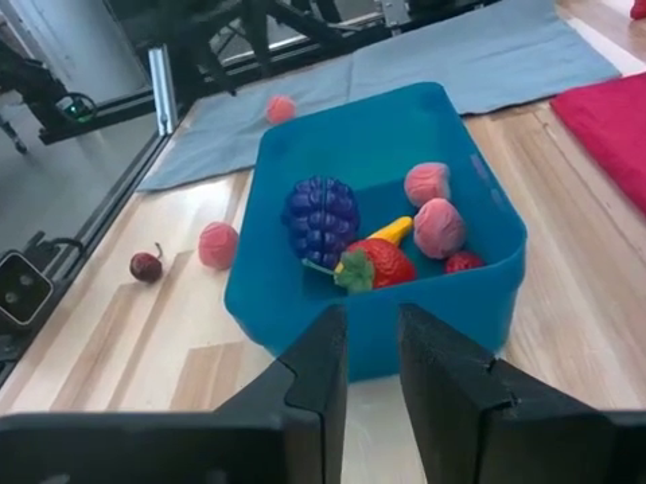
Prompt: How far is the spot at [4, 281] from the spot at [451, 284]? (in cm)
Response: About 31.1 centimetres.

Prompt: How far is the spot at [283, 157] from the spot at [588, 253]? (in cm)
Response: About 20.0 centimetres.

Prompt: How far is the spot at [617, 98] from the spot at [479, 215]? (in cm)
Response: About 18.7 centimetres.

Prompt: Estimate the distance between the camera and the spot at [479, 215]. (in cm)
Response: Depth: 22.5 centimetres.

